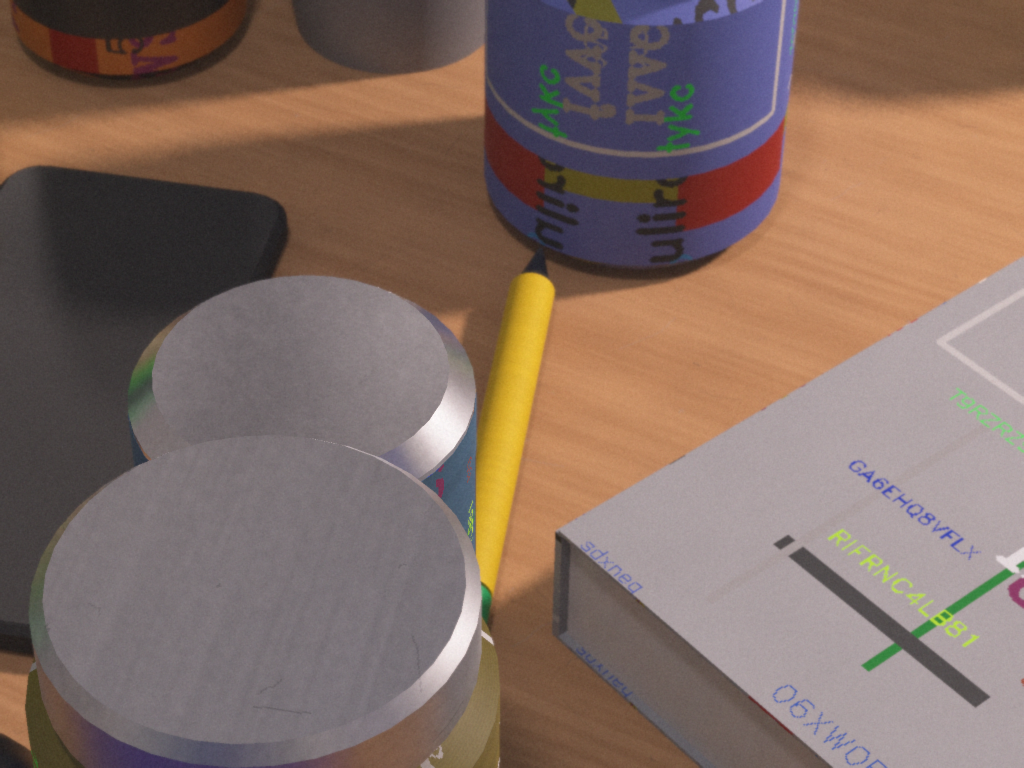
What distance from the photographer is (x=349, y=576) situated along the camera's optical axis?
1.075 feet

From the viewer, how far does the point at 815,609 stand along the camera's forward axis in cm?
48.7

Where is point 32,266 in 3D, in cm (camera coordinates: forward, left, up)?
(59.7, 11.3, 2.8)

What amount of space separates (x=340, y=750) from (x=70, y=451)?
0.255 meters

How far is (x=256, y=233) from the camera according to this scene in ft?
1.993

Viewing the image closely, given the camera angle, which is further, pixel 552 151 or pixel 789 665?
pixel 552 151

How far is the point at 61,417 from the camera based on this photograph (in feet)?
1.834

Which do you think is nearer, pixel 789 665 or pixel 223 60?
pixel 789 665

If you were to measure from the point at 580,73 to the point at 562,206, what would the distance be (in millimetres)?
39

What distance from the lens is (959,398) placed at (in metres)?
0.532

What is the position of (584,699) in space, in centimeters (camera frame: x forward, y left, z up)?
(51.1, -1.5, -6.4)

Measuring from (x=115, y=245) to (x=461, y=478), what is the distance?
0.240 m

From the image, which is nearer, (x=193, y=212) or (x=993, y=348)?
(x=993, y=348)

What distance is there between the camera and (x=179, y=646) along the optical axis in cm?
31.8

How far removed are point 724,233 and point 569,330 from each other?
0.045 metres

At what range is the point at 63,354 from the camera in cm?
57.4

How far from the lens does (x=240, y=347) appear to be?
0.387 meters
